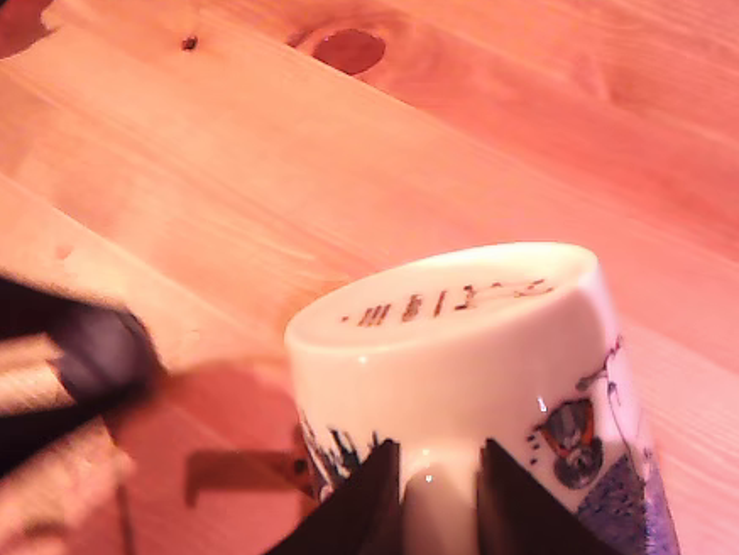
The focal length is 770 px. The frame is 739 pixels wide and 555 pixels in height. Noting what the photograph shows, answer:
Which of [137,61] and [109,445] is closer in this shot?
[109,445]

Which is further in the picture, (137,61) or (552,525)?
(137,61)

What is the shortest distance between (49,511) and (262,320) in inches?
5.03

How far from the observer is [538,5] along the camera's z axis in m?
0.40

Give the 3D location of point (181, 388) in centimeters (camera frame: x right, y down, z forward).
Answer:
(-8.8, 5.2, 36.8)

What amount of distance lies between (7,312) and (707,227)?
29.4cm

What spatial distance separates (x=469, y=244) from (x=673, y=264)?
93 millimetres

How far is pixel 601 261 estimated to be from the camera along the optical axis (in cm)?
34.4

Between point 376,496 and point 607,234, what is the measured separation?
271mm

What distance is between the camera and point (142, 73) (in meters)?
0.44

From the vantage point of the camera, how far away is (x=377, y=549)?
0.331 feet

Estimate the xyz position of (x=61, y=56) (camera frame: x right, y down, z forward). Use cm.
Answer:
(-17.3, -12.5, 45.7)

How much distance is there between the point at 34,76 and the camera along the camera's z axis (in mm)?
455

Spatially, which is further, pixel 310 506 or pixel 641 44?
pixel 641 44

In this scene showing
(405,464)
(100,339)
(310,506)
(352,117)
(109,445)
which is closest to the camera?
(405,464)

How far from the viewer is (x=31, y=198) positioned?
0.42m

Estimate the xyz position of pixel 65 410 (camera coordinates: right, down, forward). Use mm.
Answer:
(-111, 49, 291)

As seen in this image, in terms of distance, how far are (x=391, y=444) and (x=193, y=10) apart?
0.38 metres

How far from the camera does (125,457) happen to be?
1.186ft

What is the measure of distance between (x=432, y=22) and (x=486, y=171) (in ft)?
0.31

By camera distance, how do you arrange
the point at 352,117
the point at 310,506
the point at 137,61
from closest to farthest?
the point at 310,506 → the point at 352,117 → the point at 137,61

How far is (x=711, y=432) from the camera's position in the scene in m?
0.31

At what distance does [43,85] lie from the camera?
452 millimetres
